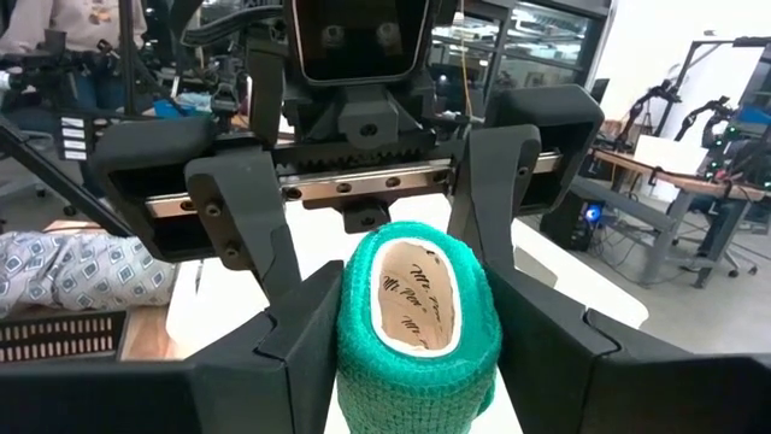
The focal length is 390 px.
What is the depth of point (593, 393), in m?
0.06
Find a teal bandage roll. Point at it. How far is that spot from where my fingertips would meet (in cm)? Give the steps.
Where the fingertips would meet: pixel (421, 282), depth ~ 10.9 cm
Teal bandage roll: pixel (418, 326), depth ~ 11.6 cm
Ahead = object depth - fingertip depth = 11.6 - 10.9 = 0.7 cm
Right of the fingertips ~ 0.0 cm
Down from the fingertips ~ 1.4 cm
Distance = sqrt(ahead**2 + right**2 + down**2) = sqrt(0.7**2 + 0.0**2 + 1.4**2) = 1.6 cm
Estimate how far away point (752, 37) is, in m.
3.24
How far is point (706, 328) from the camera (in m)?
2.46
